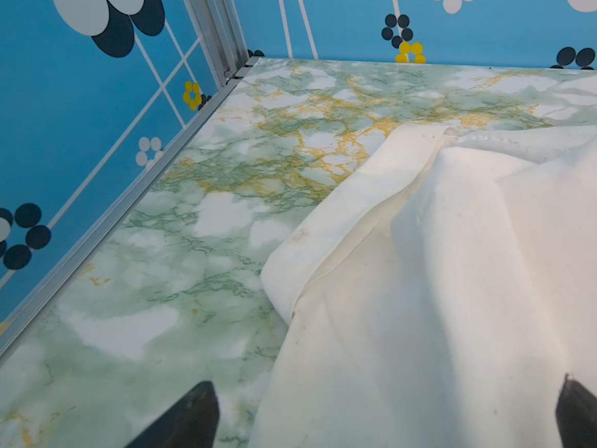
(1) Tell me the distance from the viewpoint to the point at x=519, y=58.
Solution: Approximately 35.4 centimeters.
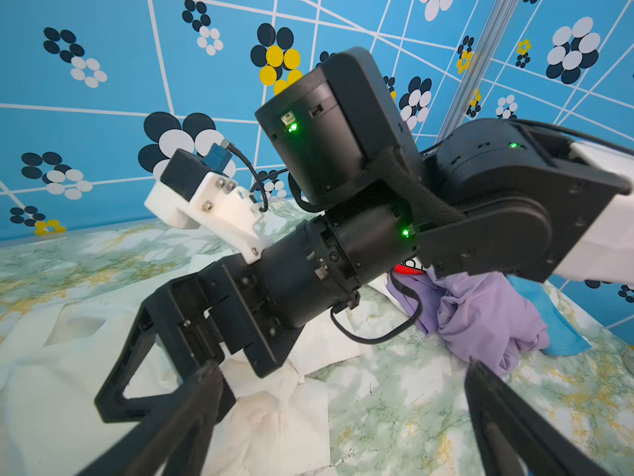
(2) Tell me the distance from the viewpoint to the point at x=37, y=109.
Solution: Approximately 40.4 centimeters.
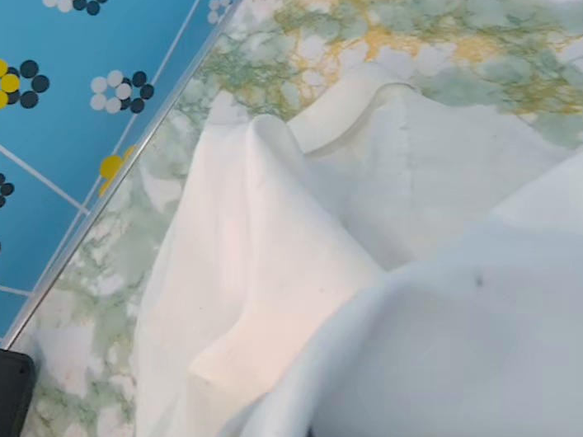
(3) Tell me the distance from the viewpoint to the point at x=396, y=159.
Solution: Approximately 37.8 centimeters.
